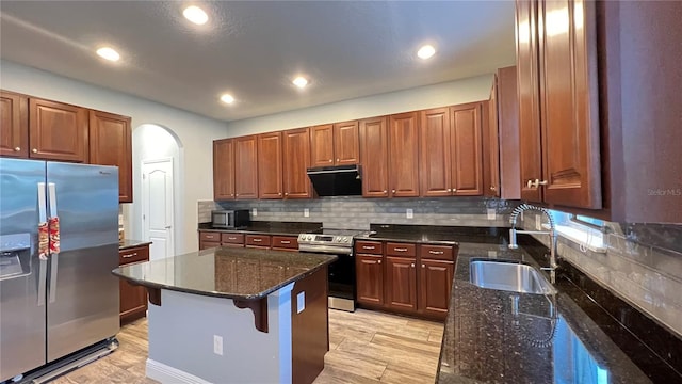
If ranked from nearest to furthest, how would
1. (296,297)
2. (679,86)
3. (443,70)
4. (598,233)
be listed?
(679,86) → (598,233) → (296,297) → (443,70)

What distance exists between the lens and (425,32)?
92.4 inches

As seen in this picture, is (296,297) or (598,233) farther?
(296,297)

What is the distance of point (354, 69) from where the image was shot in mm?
3039

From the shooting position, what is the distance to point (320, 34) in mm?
2350

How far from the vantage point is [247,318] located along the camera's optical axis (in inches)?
72.1

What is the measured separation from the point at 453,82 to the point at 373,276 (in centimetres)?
249

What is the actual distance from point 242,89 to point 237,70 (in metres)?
0.51

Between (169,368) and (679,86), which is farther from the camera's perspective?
(169,368)

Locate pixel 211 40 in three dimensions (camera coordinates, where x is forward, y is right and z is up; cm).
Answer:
(239, -107, 126)

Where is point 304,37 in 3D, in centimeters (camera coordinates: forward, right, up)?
(239, -30, 128)

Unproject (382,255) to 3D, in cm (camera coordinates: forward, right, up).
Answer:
(328, 47, -72)

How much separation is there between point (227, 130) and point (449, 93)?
12.0ft

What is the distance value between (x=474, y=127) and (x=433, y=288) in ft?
5.85

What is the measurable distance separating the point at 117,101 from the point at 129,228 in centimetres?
203

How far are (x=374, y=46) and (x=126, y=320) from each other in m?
3.80

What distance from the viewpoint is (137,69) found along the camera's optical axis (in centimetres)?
292

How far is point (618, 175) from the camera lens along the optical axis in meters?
0.56

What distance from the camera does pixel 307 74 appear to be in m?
3.12

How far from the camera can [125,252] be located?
3037 mm

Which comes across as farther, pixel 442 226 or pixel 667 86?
pixel 442 226

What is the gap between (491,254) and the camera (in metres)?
2.30

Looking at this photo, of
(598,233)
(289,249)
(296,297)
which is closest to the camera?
(598,233)
